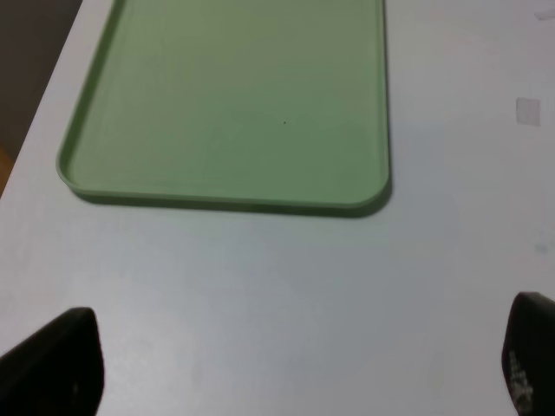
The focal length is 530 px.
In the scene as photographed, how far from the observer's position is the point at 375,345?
34.7 cm

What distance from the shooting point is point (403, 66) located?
47.2 cm

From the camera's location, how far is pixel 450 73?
467 millimetres

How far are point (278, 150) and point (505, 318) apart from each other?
0.205 metres

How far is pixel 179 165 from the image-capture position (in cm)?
41.9

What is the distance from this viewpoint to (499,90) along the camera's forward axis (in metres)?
0.456

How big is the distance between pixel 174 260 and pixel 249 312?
0.067m

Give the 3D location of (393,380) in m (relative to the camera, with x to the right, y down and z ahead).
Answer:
(0.073, 0.111, 0.335)

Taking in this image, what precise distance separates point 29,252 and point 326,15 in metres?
0.336

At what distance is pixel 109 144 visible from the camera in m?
0.429

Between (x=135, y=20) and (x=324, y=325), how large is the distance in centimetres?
34.0

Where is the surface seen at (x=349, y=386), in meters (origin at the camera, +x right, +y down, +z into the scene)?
(0.045, 0.114, 0.333)

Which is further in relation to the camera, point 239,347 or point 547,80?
point 547,80

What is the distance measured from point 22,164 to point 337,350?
11.12 inches

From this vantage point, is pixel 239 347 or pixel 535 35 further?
pixel 535 35

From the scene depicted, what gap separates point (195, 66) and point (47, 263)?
211 mm

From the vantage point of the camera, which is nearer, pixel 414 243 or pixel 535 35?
pixel 414 243

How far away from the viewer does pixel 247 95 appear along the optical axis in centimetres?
45.6

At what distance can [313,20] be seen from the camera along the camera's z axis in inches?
19.82

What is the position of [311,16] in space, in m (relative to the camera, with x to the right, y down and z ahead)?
(0.033, -0.181, 0.506)

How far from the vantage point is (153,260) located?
377mm
